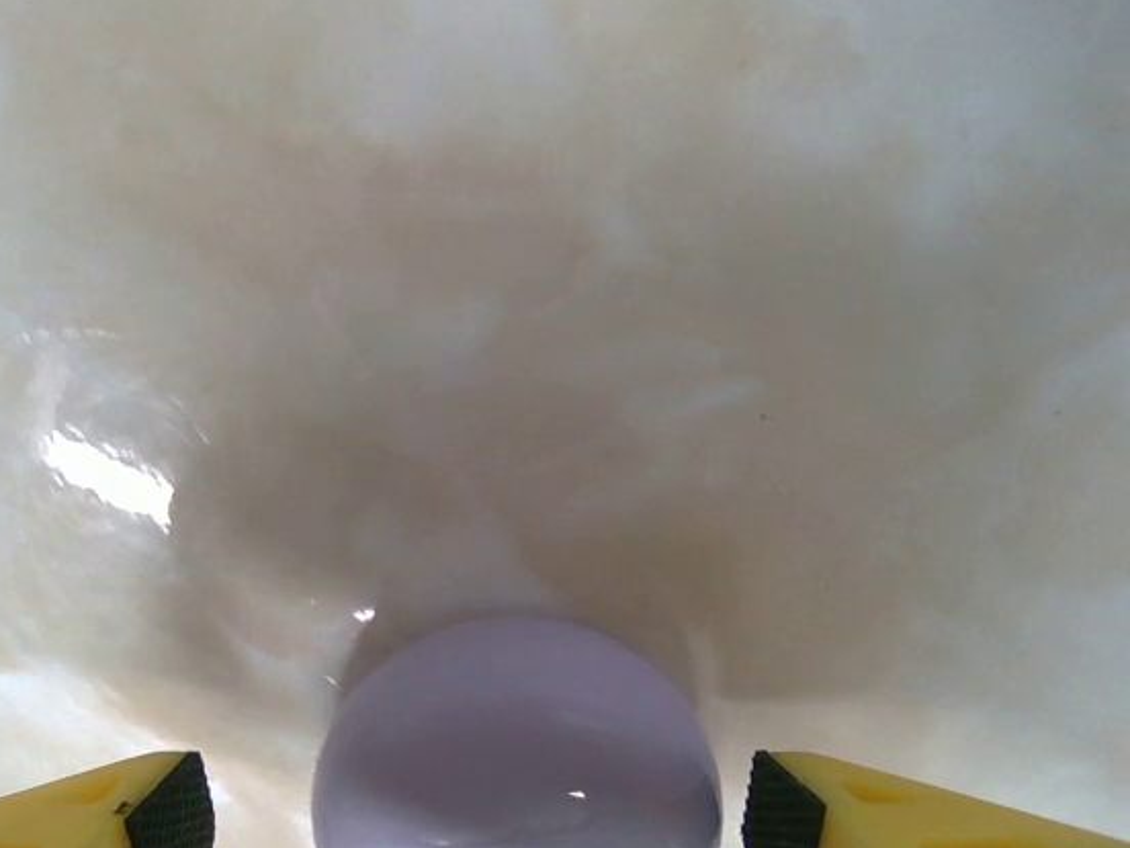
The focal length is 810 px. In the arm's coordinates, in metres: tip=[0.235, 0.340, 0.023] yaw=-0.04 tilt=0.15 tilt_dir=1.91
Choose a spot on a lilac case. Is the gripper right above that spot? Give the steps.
Lilac case: at (518, 797)
Spot straight below the gripper: (480, 792)
Offset right in the picture: about 0.004 m
Offset up in the picture: about 0.002 m
Picture right, in the arm's axes = (cos(yaw), sin(yaw)) = (cos(-0.04), sin(-0.04)) = (0.999, -0.040)
Picture up, in the arm's axes = (-sin(yaw), cos(yaw)) = (0.040, 0.999)
Move = offset right * picture right + offset up * picture up = 0.004 * (0.999, -0.040) + 0.002 * (0.040, 0.999) = (0.004, 0.002) m
Goal = tip + move = (0.235, 0.340) + (0.004, 0.002) = (0.239, 0.342) m
Length of the move = sqrt(0.004^2 + 0.002^2) = 0.004 m
Lined up (within 0.02 m)? 0.004 < 0.02, so yes
